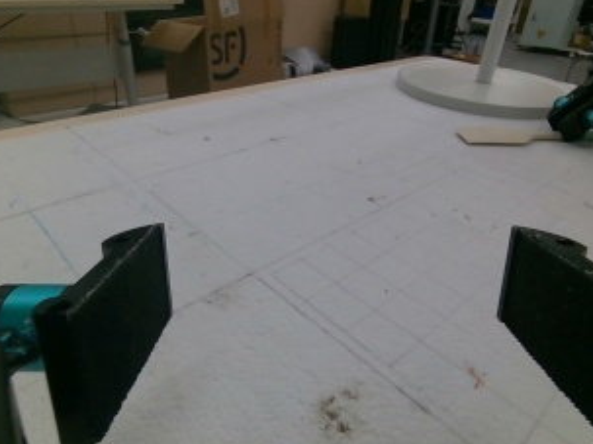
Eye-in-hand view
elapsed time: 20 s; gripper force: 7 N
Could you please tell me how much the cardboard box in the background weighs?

Sorry, the photo can't show that.

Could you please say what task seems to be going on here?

No clear task; the open gripper holds nothing.

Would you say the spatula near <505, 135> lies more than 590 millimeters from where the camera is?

No

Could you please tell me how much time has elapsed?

The elapsed time is 20 seconds.

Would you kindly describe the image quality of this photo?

Slightly soft and grainy.

